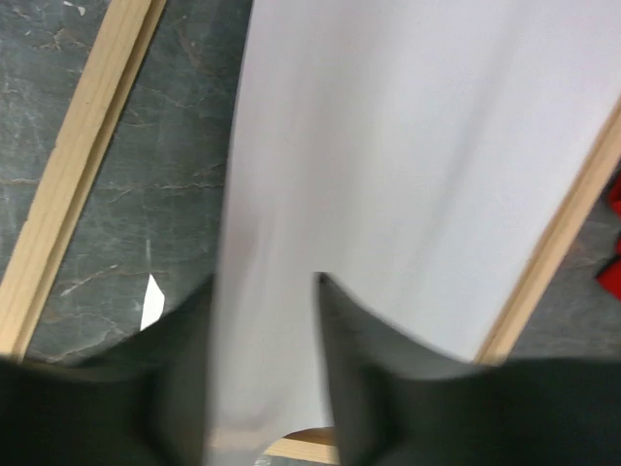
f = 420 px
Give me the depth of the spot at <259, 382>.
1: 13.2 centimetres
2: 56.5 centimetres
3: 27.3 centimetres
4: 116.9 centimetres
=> 3
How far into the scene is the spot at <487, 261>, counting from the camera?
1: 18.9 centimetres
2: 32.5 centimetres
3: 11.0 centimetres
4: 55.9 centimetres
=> 2
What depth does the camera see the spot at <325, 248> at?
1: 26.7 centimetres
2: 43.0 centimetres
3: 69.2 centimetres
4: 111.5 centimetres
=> 1
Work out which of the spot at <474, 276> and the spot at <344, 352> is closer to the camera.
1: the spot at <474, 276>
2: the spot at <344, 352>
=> 2
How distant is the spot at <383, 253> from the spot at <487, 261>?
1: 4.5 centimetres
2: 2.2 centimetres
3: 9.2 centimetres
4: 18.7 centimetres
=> 3
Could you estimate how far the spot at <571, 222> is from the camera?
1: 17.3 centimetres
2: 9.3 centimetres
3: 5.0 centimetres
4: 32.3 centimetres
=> 4
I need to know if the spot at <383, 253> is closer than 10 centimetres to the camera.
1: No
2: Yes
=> 1
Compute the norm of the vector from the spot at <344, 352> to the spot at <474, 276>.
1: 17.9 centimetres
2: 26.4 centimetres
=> 2
